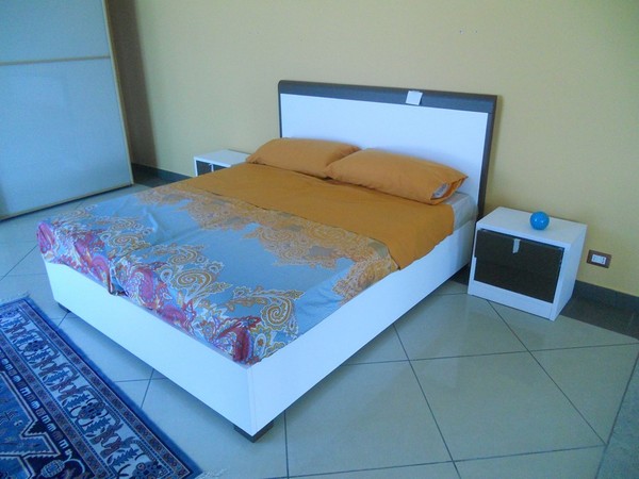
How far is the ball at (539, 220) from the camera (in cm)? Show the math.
Endpoints: (529, 220), (549, 220)
Actual size ≈ 11.2 cm
Apparent size = 549 - 529 = 20 px
Focal length ≈ 500 px
Depth = focal length × actual size / apparent size = 500 × 11.2 / 20 = 280.0 cm
